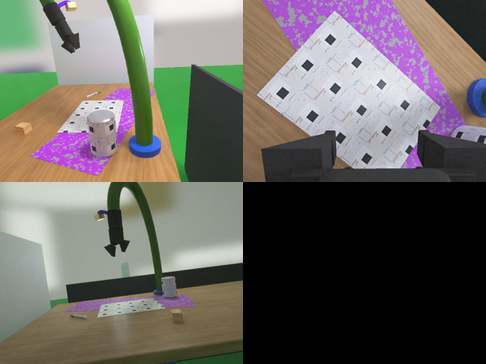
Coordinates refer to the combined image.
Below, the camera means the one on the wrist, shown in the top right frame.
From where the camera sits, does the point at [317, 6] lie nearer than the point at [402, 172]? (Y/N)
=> N
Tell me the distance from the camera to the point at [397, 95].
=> 17.6 inches
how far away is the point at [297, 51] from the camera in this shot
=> 15.6 inches
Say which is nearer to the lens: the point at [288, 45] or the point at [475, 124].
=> The point at [288, 45]
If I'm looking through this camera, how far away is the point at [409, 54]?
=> 18.2 inches
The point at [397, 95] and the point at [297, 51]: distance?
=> 8.4 inches
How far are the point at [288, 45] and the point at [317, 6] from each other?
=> 3.7 inches
